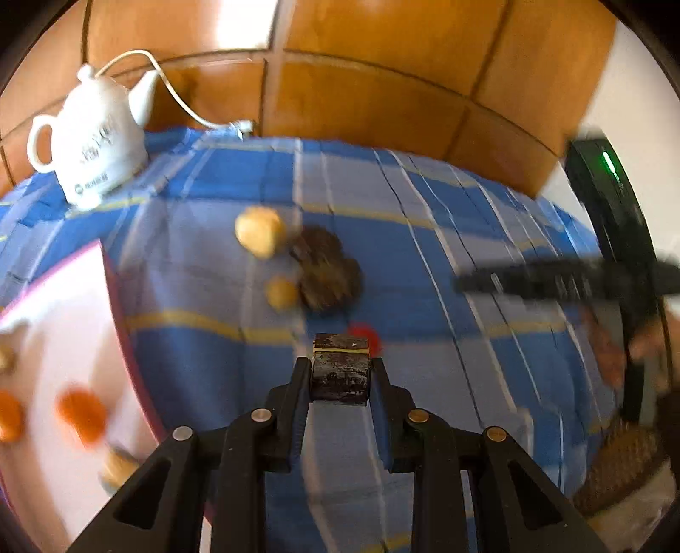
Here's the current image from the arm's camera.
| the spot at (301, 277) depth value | 19.0 centimeters. |
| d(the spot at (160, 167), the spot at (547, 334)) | 55.8 centimeters. |
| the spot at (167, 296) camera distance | 15.4 centimeters. |
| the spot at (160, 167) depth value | 27.8 centimeters. |
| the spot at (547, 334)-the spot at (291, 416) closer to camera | The spot at (291, 416). |
